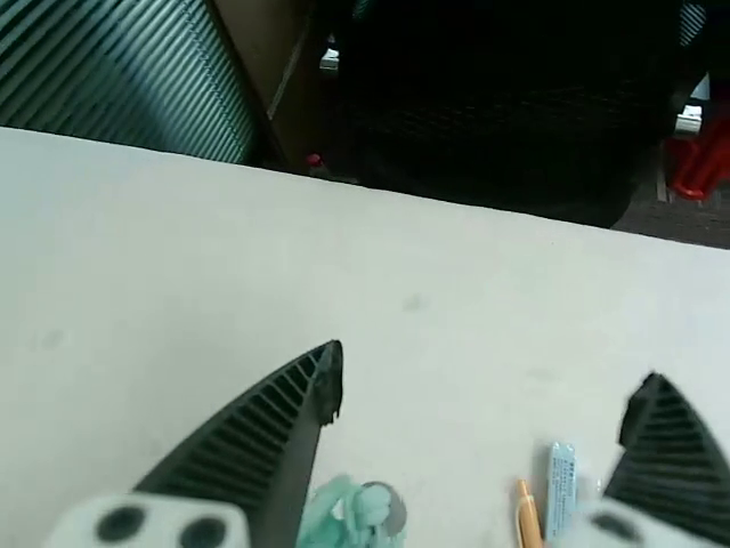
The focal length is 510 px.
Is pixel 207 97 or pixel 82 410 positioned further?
pixel 207 97

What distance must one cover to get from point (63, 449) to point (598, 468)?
35.1 centimetres

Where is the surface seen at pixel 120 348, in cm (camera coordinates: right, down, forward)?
(-18.6, 5.4, 37.7)

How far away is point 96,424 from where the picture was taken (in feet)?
1.155

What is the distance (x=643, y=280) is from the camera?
1.283ft

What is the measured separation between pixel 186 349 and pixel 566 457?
270 millimetres

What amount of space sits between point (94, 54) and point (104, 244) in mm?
621

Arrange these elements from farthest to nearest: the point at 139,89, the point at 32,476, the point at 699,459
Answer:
the point at 139,89, the point at 32,476, the point at 699,459

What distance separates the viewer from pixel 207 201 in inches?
17.16

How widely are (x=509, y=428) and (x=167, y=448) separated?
0.228 metres

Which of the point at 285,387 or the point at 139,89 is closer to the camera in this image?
the point at 285,387

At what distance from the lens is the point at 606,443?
337mm

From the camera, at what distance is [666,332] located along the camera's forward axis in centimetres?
37.1

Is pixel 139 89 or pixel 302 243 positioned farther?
pixel 139 89

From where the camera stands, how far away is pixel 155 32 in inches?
38.72

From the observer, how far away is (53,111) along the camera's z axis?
2.681 ft

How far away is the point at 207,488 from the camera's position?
79 millimetres

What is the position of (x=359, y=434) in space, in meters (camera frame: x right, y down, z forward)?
(-0.010, 0.107, 0.345)

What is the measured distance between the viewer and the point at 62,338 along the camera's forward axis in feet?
1.253

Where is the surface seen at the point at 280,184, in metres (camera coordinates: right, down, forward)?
(-0.082, -0.077, 0.442)

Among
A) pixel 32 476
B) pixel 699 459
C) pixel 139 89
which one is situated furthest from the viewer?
pixel 139 89

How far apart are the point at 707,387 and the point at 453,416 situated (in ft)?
0.575

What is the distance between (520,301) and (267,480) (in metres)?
0.329
